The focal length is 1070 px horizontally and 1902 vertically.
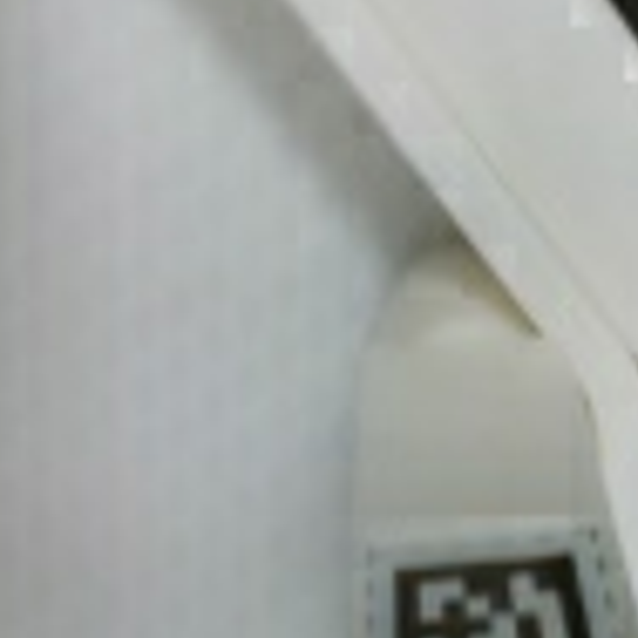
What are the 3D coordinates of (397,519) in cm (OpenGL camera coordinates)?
(0.8, -1.1, -10.5)

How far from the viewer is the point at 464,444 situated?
0.365 feet

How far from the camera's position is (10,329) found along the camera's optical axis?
0.19m

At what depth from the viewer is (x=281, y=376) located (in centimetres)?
19.1

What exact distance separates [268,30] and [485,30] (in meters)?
0.04

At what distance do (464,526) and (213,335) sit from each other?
9.4 centimetres

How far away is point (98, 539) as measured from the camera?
0.20 metres

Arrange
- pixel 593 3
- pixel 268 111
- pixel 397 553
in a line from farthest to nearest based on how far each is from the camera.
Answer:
pixel 268 111 → pixel 593 3 → pixel 397 553

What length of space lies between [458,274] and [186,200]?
4.7cm

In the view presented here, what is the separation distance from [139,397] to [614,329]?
0.274 feet

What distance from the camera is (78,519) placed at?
0.649ft

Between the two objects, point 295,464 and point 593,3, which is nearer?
point 593,3

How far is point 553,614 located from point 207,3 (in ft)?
0.34

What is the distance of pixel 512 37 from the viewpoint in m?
0.15

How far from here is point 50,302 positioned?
19.1 cm

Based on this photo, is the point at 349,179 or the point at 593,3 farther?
the point at 349,179

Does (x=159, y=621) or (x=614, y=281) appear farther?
(x=159, y=621)

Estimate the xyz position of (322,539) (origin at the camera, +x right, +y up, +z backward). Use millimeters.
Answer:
(1, -23, -195)

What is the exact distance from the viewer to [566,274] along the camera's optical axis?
0.16 meters

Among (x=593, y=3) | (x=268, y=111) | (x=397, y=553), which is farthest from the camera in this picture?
(x=268, y=111)

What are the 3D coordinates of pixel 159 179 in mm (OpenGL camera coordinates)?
(-26, 13, -187)

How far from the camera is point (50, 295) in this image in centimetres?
19.1

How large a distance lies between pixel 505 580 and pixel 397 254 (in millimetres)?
91
